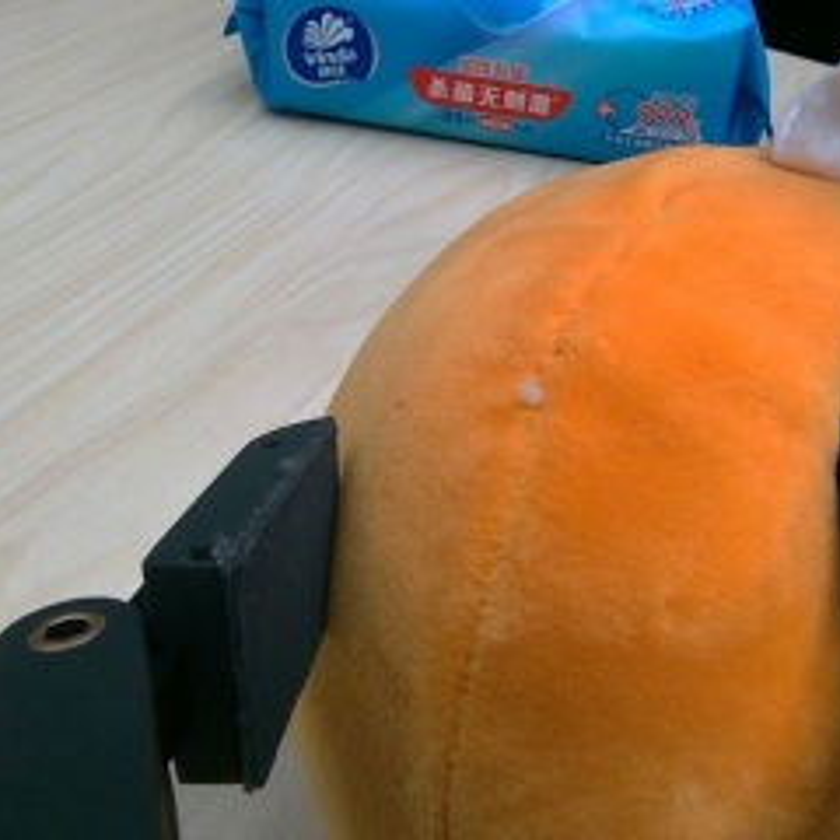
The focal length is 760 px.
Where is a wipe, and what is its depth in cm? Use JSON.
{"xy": [589, 78], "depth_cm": 28.0}
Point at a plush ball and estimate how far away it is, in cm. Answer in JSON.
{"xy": [589, 677], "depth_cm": 7.0}
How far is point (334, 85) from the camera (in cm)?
29.1
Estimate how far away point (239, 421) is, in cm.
19.6
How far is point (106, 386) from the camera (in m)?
0.20
